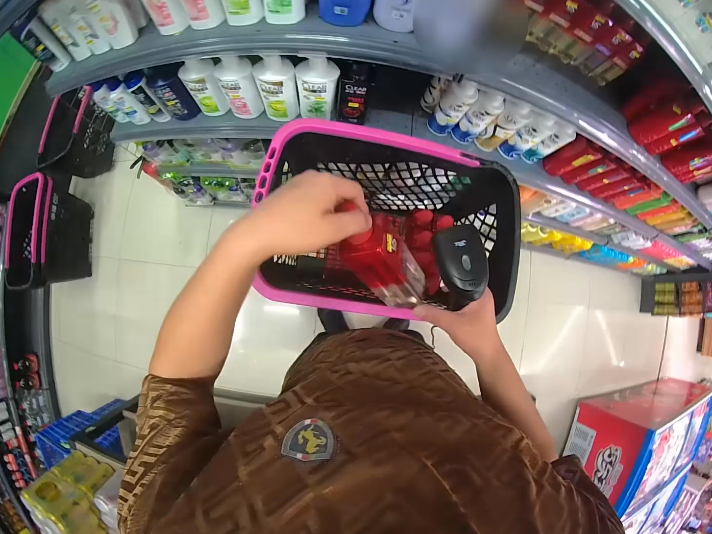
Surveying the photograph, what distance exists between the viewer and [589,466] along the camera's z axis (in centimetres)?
114.3

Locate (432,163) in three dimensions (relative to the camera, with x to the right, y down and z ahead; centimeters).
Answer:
(17.7, -24.5, 66.1)

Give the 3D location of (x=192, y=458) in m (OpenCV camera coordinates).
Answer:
(-0.131, 0.148, 0.176)

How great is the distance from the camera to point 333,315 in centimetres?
137.6

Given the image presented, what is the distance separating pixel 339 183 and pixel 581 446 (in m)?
2.189

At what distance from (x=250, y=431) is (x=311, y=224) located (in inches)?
7.92

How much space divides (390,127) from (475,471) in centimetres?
72.2

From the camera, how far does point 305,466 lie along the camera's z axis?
0.612ft

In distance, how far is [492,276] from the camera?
25.90 inches

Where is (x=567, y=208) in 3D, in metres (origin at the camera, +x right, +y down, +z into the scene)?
(0.838, -0.245, 0.968)

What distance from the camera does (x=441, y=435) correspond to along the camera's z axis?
0.766 ft

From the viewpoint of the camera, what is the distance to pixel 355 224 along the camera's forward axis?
0.304 m

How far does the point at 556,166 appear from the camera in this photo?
70.2 cm

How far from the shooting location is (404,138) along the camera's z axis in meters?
0.592

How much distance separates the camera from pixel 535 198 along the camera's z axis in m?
0.960
